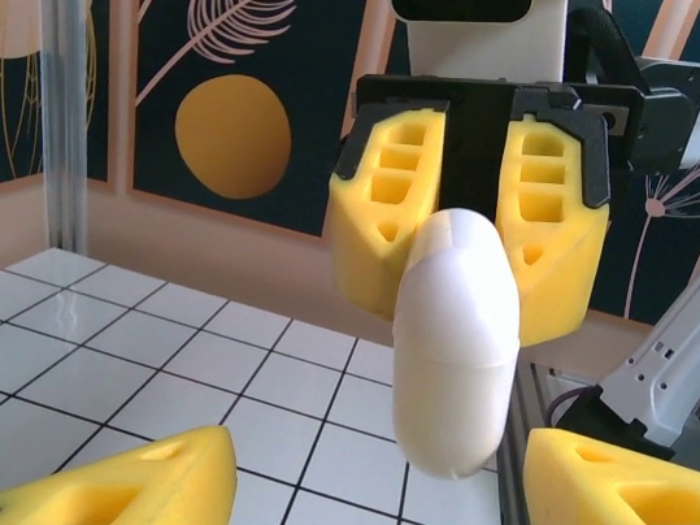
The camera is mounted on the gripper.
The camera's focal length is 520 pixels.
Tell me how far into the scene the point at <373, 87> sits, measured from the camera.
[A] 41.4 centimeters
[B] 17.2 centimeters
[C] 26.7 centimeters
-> B
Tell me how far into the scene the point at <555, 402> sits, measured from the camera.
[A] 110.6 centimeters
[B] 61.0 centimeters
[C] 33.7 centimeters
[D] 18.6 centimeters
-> B
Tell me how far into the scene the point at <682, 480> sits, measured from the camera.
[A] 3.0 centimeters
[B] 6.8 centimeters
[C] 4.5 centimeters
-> B
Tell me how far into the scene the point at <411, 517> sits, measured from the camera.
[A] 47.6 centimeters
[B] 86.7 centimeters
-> A
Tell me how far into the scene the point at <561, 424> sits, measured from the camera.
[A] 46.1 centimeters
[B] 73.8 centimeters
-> A
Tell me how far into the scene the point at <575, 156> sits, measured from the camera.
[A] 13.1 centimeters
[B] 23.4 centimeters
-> A
